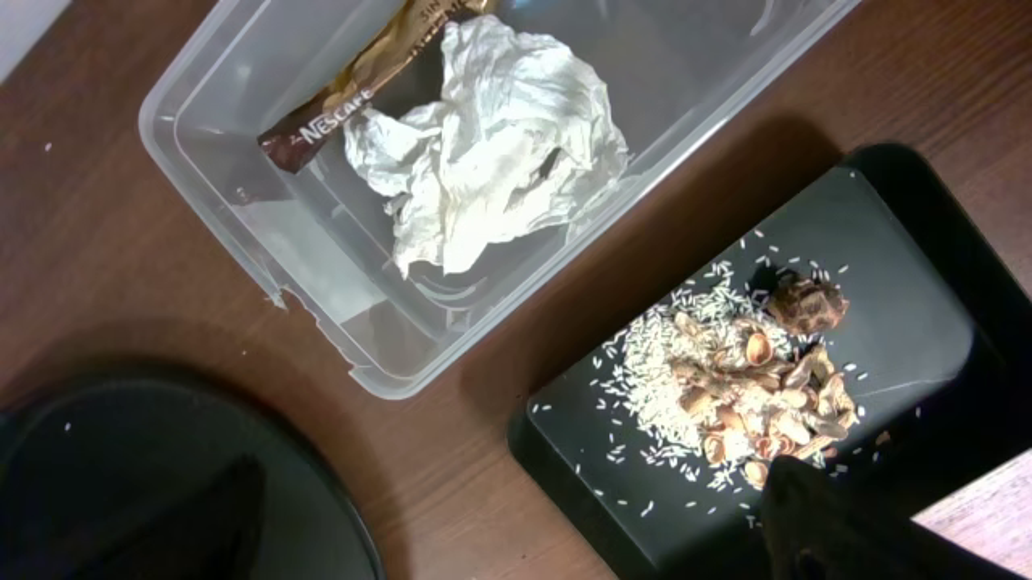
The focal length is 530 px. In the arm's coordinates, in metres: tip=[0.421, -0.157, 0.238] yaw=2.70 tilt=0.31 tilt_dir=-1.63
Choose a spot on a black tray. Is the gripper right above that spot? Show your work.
Black tray: at (932, 335)
Spot straight below the gripper: (558, 291)
Offset right in the image ≈ 0.222 m
Offset up in the image ≈ -0.020 m
Image right, in the arm's axes = (cos(yaw), sin(yaw)) = (cos(2.70), sin(2.70)) = (-0.904, 0.427)
Image up, in the arm's axes = (-sin(yaw), cos(yaw)) = (-0.427, -0.904)
Move = offset right × image right + offset up × image up = 0.222 × (-0.904, 0.427) + (-0.020) × (-0.427, -0.904) = (-0.192, 0.113) m
New position = tip + move = (0.421, -0.157) + (-0.192, 0.113) = (0.229, -0.044) m
Length of the move = √((-0.192)² + 0.113²) = 0.223 m
Lined up (within 0.02 m)? 0.223 ≥ 0.02, so no
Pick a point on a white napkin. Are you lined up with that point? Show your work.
White napkin: at (453, 160)
Spot straight below the gripper: (558, 291)
Offset right in the image ≈ -0.058 m
Offset up in the image ≈ 0.078 m
Image right, in the arm's axes = (cos(yaw), sin(yaw)) = (cos(2.70), sin(2.70)) = (-0.904, 0.427)
Image up, in the arm's axes = (-sin(yaw), cos(yaw)) = (-0.427, -0.904)
Move = offset right × image right + offset up × image up = -0.058 × (-0.904, 0.427) + 0.078 × (-0.427, -0.904) = (0.019, -0.095) m
New position = tip + move = (0.421, -0.157) + (0.019, -0.095) = (0.440, -0.252) m
Length of the move = √(0.019² + (-0.095)²) = 0.097 m
Lined up (within 0.02 m)? 0.097 ≥ 0.02, so no
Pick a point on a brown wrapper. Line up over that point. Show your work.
Brown wrapper: at (292, 142)
Spot straight below the gripper: (558, 291)
Offset right in the image ≈ -0.152 m
Offset up in the image ≈ 0.088 m
Image right, in the arm's axes = (cos(yaw), sin(yaw)) = (cos(2.70), sin(2.70)) = (-0.904, 0.427)
Image up, in the arm's axes = (-sin(yaw), cos(yaw)) = (-0.427, -0.904)
Move = offset right × image right + offset up × image up = -0.152 × (-0.904, 0.427) + 0.088 × (-0.427, -0.904) = (0.100, -0.144) m
New position = tip + move = (0.421, -0.157) + (0.100, -0.144) = (0.521, -0.301) m
Length of the move = √(0.100² + (-0.144)²) = 0.175 m
Lined up already (within 0.02 m)? 0.175 ≥ 0.02, so no
